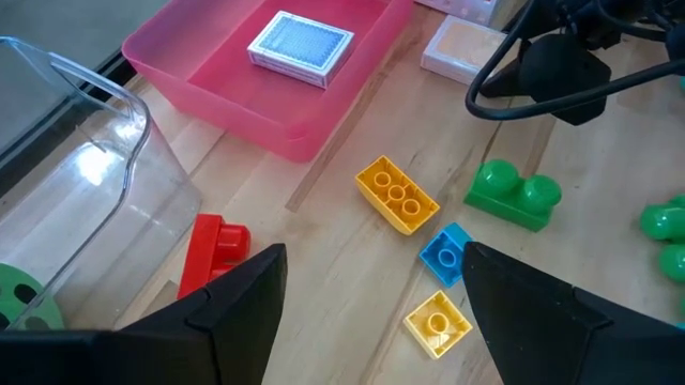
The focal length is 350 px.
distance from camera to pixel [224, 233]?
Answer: 25.8 centimeters
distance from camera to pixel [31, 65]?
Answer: 26.1 centimeters
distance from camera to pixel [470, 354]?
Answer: 24.0 centimeters
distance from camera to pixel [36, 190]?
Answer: 30.7 centimeters
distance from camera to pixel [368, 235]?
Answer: 28.0 centimeters
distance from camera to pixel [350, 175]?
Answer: 30.5 centimeters
